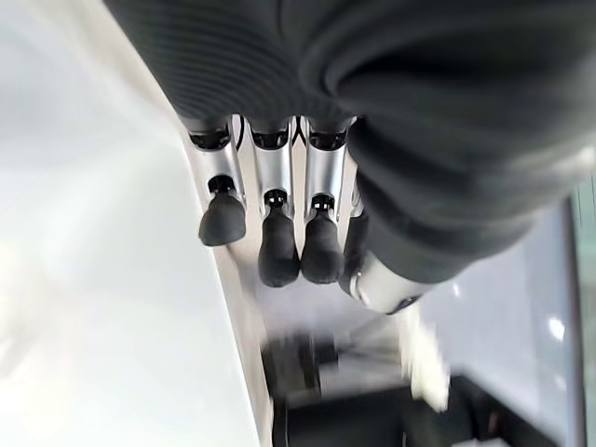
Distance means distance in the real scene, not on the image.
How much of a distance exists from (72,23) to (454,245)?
19.0cm

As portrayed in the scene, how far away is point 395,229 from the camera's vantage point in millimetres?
73

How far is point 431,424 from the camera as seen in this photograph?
0.218 metres

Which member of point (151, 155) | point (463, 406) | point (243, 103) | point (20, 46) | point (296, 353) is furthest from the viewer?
point (296, 353)

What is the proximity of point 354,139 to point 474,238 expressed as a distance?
1.44 inches

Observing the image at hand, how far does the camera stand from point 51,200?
15.6cm

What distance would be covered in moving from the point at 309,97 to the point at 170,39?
3.3cm

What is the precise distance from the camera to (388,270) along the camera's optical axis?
97 millimetres

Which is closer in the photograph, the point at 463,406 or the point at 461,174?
the point at 461,174

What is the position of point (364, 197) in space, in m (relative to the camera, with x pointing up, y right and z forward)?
(0.012, 0.016, 0.079)

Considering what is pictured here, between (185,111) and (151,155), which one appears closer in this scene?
(185,111)

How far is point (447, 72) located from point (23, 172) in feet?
0.638

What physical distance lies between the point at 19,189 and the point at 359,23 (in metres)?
0.183

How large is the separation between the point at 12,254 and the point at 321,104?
17.6 centimetres

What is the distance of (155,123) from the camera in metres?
0.172

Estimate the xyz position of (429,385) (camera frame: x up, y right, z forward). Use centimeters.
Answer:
(-12.1, 10.5, 24.4)

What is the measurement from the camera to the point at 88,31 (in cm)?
13.7

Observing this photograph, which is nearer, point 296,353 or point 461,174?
point 461,174

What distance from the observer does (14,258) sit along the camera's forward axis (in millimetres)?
149

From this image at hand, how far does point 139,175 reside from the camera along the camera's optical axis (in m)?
0.179

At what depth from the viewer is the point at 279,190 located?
14.5cm

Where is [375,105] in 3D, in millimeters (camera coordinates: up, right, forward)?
(27, 14, 57)

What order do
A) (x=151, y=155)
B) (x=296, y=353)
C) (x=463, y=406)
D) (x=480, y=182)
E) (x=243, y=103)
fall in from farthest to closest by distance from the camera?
(x=296, y=353) → (x=463, y=406) → (x=151, y=155) → (x=243, y=103) → (x=480, y=182)
